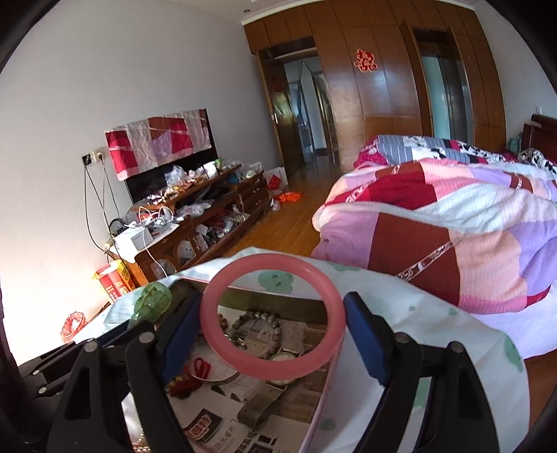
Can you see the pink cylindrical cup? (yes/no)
no
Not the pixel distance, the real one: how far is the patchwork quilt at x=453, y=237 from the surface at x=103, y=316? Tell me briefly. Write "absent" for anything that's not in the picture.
The distance from the patchwork quilt at x=453, y=237 to the surface at x=103, y=316 is 2.1 ft.
